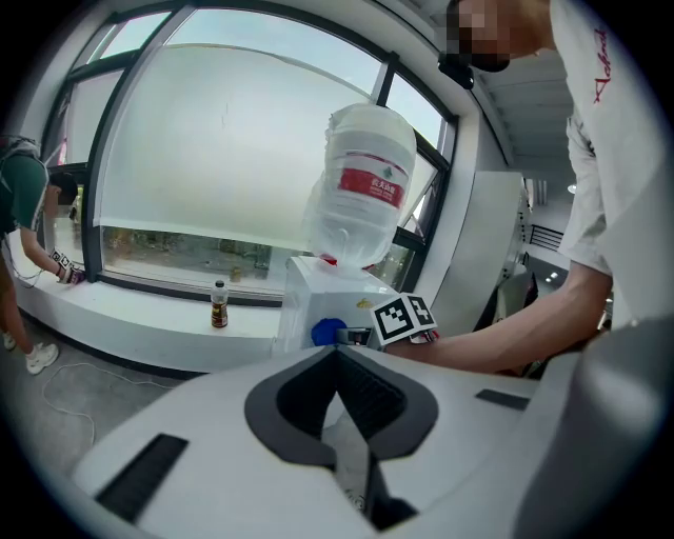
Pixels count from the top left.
In camera coordinates, the spot at pixel (484, 276) has a depth of 0.929 metres.
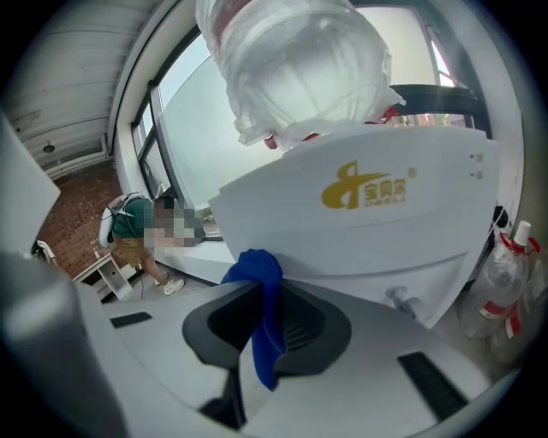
In camera coordinates, the spot at pixel (337, 169) has a depth of 0.072 metres.
